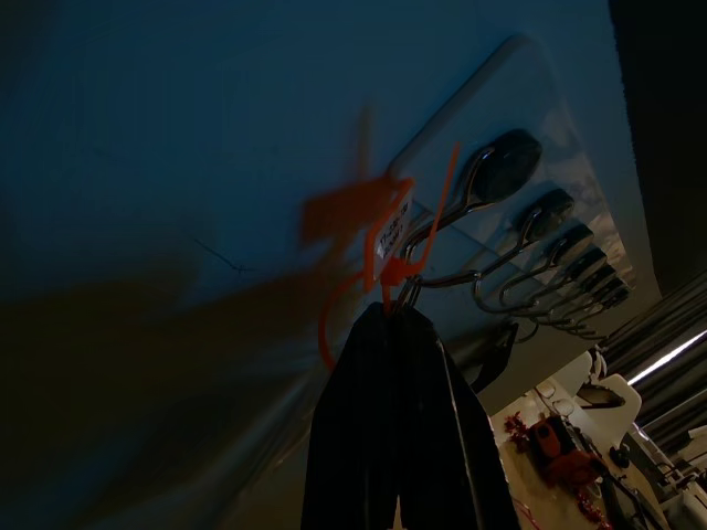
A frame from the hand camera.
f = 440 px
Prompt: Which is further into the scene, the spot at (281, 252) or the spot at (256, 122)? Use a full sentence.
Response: Between the spot at (281, 252) and the spot at (256, 122), the greater distance from the camera belongs to the spot at (281, 252).

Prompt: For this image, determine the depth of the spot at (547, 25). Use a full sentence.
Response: The camera sees the spot at (547, 25) at a depth of 0.080 meters.

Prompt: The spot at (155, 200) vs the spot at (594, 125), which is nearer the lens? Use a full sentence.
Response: Between the spot at (155, 200) and the spot at (594, 125), the one more in the foreground is the spot at (155, 200).

